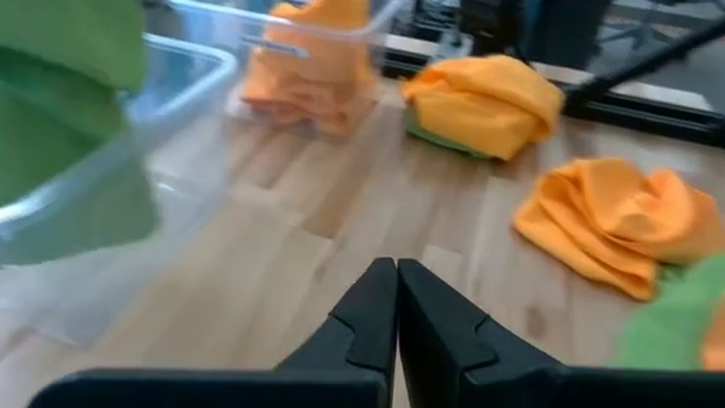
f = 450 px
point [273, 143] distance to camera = 22.5 inches
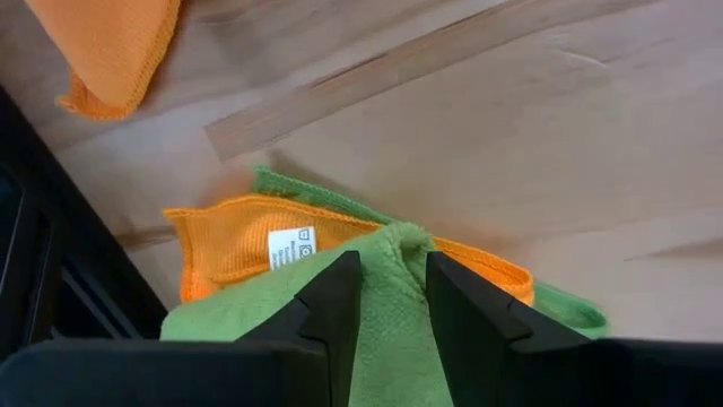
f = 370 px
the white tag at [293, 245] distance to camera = 6.1 inches
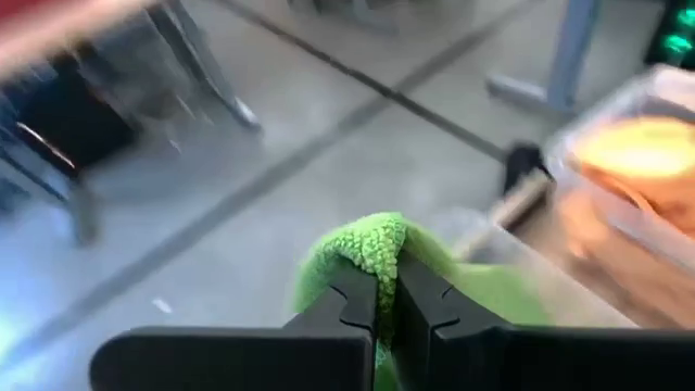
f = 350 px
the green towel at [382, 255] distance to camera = 3.3 inches
